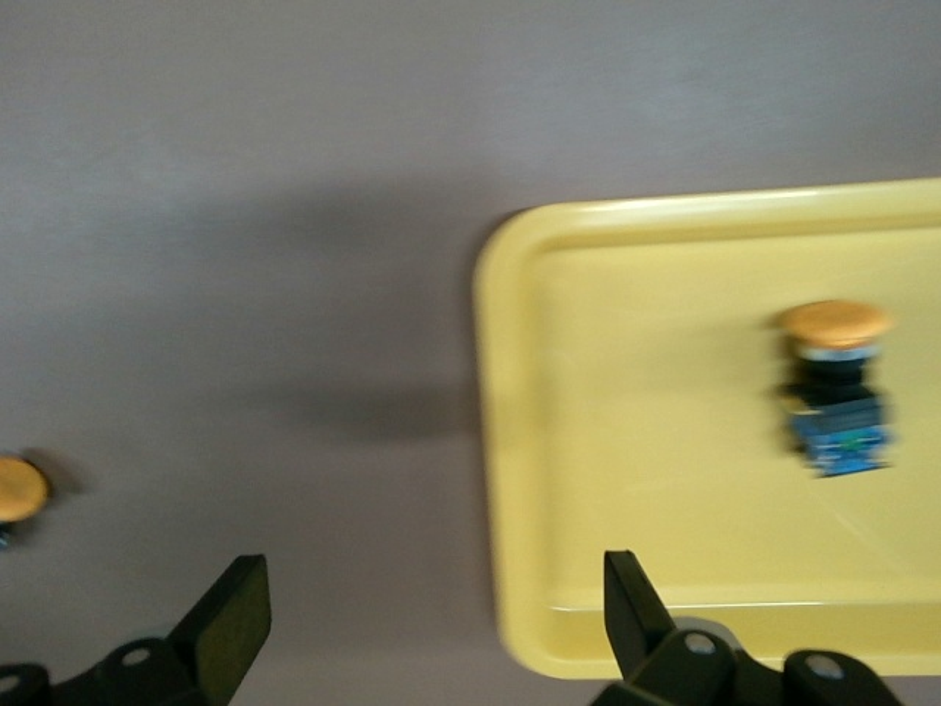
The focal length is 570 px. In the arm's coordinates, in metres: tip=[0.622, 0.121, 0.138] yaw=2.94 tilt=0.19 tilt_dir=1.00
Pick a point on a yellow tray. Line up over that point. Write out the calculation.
Yellow tray: at (632, 359)
Going straight down, the gripper lands at: (469, 389)
Gap right in the image ≈ 0.084 m
Gap up in the image ≈ 0.017 m
Image right, in the arm's axes = (cos(yaw), sin(yaw)) = (cos(2.94), sin(2.94)) = (-0.980, 0.200)
Image up, in the arm's axes = (-sin(yaw), cos(yaw)) = (-0.200, -0.980)
Move = gap right * image right + gap up * image up = 0.084 * (-0.980, 0.200) + 0.017 * (-0.200, -0.980) = (-0.086, 0.000) m
Goal = tip + move = (0.622, 0.121) + (-0.086, 0.000) = (0.536, 0.121) m
Length of the move = sqrt((-0.086)^2 + 0.000^2) = 0.086 m
Lined up already (within 0.02 m)? 0.086 >= 0.02, so no
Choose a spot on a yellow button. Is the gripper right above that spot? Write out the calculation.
Yellow button: at (24, 486)
Going straight down, the gripper lands at: (469, 389)
Gap right in the image ≈ -0.249 m
Gap up in the image ≈ -0.055 m
Image right, in the arm's axes = (cos(yaw), sin(yaw)) = (cos(2.94), sin(2.94)) = (-0.980, 0.200)
Image up, in the arm's axes = (-sin(yaw), cos(yaw)) = (-0.200, -0.980)
Move = gap right * image right + gap up * image up = -0.249 * (-0.980, 0.200) + (-0.055) * (-0.200, -0.980) = (0.255, 0.004) m
Goal = tip + move = (0.622, 0.121) + (0.255, 0.004) = (0.877, 0.125) m
Length of the move = sqrt(0.255^2 + 0.004^2) = 0.255 m
Lined up (within 0.02 m)? 0.255 >= 0.02, so no
